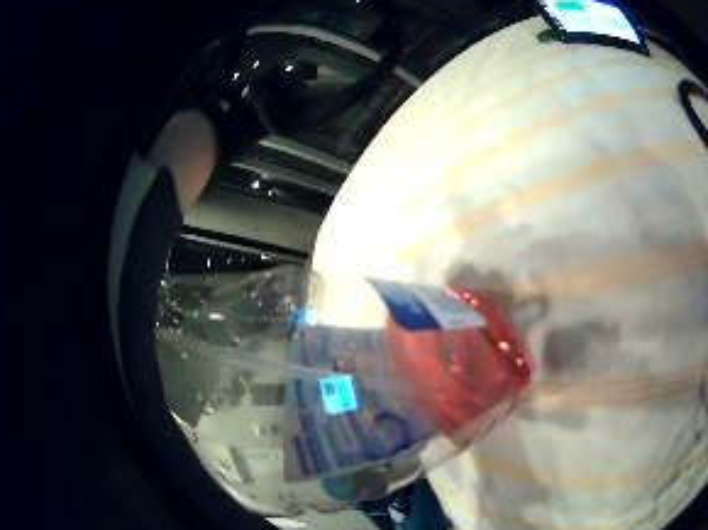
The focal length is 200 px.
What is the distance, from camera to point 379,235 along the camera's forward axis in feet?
1.01

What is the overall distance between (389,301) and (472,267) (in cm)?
9.9

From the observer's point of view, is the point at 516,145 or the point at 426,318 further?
the point at 516,145

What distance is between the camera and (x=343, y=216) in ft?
1.88

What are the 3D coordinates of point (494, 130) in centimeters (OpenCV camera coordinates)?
(12.6, -14.0, 13.5)

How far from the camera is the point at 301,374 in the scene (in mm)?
52

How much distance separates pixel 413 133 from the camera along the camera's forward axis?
0.966 feet

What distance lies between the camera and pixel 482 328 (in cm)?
8.4

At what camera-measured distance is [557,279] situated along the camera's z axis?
73 mm

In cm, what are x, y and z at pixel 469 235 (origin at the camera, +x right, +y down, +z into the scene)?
(9.5, -2.5, 14.6)

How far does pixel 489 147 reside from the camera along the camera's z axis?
0.14 meters

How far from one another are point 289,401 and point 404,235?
8.85 inches

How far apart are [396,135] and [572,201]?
0.39 meters

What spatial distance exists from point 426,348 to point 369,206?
1.130 ft

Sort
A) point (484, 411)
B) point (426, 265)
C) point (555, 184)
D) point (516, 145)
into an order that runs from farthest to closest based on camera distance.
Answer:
point (426, 265), point (516, 145), point (555, 184), point (484, 411)

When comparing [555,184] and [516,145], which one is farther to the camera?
[516,145]

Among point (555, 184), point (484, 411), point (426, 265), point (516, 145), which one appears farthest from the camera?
point (426, 265)

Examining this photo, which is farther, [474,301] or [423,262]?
[423,262]

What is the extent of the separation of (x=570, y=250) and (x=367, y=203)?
0.36 metres

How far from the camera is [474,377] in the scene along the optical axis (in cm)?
6.2

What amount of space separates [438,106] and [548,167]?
0.25m

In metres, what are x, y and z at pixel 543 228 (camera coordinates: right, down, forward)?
(0.119, -0.026, 0.087)

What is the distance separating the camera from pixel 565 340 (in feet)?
0.20
